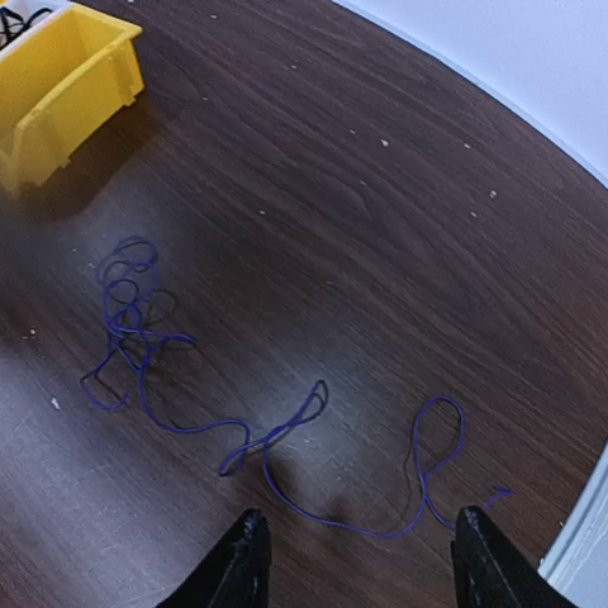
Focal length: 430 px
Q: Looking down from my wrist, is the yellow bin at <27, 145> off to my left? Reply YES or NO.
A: YES.
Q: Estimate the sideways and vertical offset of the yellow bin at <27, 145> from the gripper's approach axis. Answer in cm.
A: Move the gripper 26.5 cm to the left and 9.8 cm up.
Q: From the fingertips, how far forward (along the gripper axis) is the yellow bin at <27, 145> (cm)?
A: I'd say 22.3 cm.
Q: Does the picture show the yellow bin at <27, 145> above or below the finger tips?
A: The yellow bin at <27, 145> appears above the finger tips in the picture.
